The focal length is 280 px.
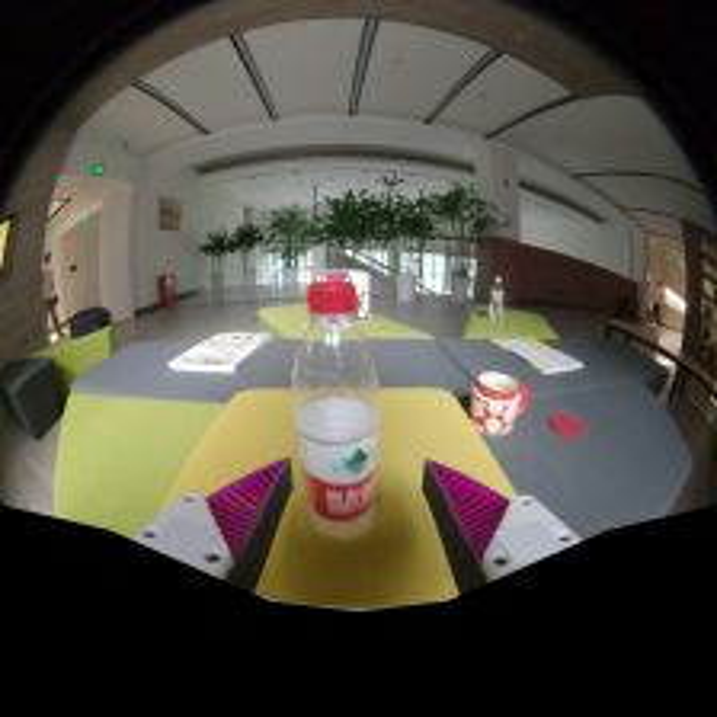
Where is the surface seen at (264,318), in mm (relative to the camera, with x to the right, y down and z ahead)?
(-493, -203, 1390)

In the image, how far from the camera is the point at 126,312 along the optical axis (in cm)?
340.5

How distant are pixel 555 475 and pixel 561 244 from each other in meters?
10.405

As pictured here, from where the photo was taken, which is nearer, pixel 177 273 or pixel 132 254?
pixel 132 254

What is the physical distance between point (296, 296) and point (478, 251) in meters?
3.446

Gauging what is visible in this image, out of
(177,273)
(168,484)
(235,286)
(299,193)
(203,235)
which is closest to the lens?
(168,484)

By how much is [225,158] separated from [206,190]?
141.4 centimetres

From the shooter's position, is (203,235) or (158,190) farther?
(203,235)

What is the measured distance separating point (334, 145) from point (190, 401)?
5757 millimetres

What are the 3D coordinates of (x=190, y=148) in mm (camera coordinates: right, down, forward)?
(-3088, -3822, 3211)

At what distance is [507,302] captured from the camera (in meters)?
4.455

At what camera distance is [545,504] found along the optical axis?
0.906 ft

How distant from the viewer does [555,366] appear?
0.725 meters

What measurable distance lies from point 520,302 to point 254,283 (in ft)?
19.342

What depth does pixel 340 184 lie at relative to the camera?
6.748 metres

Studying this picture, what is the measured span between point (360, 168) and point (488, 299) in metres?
4.307

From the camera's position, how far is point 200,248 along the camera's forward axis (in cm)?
559.8

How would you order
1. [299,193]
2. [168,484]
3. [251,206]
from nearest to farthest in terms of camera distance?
[168,484] → [299,193] → [251,206]

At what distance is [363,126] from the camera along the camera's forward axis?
3414mm

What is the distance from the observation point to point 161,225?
3.899 m

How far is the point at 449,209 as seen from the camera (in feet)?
12.028

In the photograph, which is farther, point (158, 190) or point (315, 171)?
point (315, 171)

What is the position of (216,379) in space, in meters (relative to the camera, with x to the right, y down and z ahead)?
(-0.365, 0.056, 0.648)
